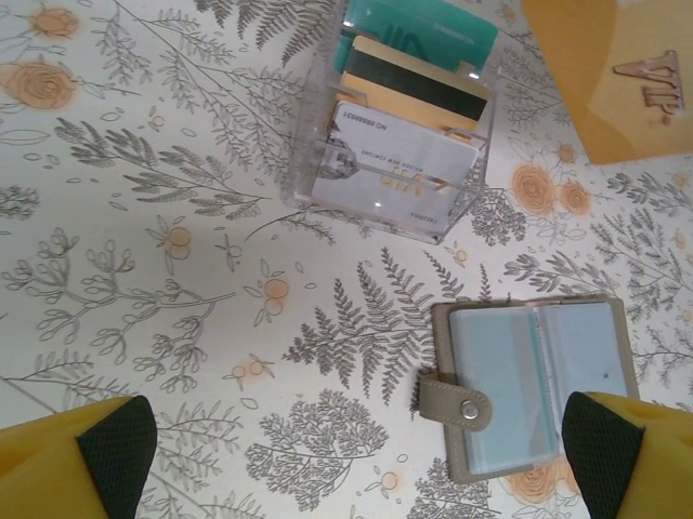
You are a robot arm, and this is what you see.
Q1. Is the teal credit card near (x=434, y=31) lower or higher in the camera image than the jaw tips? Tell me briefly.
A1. The teal credit card near (x=434, y=31) is higher in the camera image.

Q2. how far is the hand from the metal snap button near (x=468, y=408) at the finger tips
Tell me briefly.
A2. Looks like 157 mm.

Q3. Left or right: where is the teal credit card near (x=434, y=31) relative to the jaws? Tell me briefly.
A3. Easy: right.

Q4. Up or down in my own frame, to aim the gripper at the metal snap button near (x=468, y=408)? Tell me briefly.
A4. Go down.

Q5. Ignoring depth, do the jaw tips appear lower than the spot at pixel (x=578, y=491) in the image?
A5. No.

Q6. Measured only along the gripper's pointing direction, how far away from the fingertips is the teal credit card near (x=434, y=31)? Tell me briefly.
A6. Around 204 mm forward.

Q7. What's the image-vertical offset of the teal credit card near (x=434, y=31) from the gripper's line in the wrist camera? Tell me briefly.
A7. I'd say 85 mm up.

